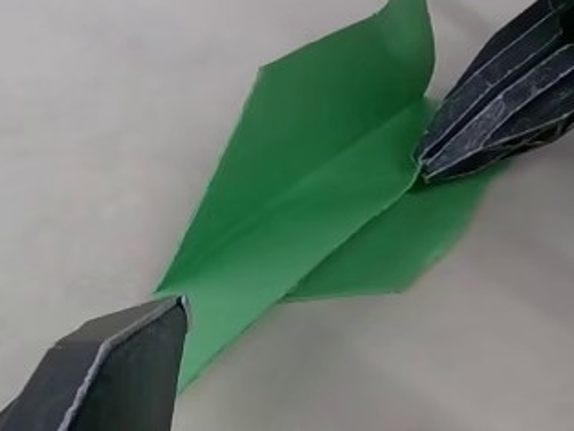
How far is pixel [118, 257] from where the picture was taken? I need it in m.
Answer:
0.189
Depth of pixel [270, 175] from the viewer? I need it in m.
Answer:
0.196
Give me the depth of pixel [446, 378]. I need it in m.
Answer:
0.168
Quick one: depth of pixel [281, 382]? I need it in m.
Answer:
0.165
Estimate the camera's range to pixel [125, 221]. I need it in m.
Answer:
0.198
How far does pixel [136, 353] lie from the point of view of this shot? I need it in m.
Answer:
0.082
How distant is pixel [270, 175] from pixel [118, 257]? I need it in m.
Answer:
0.044
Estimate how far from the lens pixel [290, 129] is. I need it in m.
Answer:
0.196
